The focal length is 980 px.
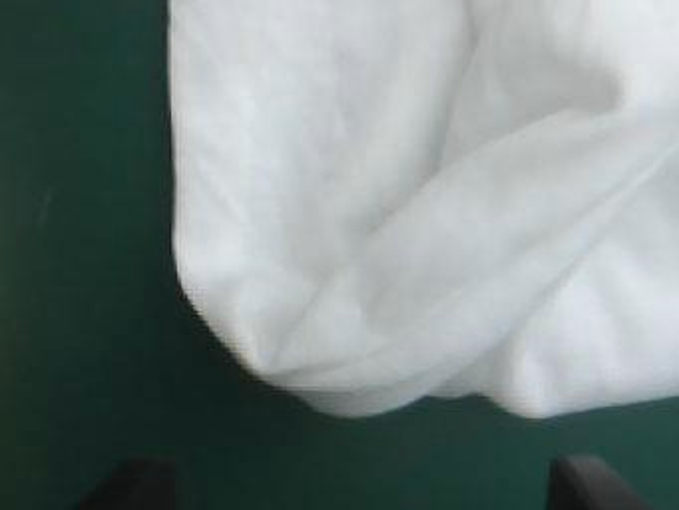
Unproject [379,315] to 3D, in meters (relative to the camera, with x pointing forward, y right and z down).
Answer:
(0.163, 0.007, 0.010)

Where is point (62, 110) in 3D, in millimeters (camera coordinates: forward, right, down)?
(177, -49, -26)

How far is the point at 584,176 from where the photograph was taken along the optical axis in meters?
0.151

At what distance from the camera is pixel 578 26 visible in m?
0.147

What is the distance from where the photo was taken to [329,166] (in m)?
0.176

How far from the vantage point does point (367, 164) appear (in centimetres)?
17.5

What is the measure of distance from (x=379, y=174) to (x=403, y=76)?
0.058 ft

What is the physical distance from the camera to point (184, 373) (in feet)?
0.610

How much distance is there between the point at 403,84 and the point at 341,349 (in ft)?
0.158

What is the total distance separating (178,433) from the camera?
18.8 centimetres

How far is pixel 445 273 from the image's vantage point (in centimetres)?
16.0

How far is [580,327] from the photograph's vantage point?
0.179 m

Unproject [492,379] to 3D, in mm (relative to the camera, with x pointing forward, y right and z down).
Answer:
(178, 28, 23)

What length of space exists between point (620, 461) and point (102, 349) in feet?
0.330

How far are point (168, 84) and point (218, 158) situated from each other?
0.016 metres

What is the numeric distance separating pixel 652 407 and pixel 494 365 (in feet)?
0.109

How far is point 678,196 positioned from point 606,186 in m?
0.031

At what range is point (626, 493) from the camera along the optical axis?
0.105 metres
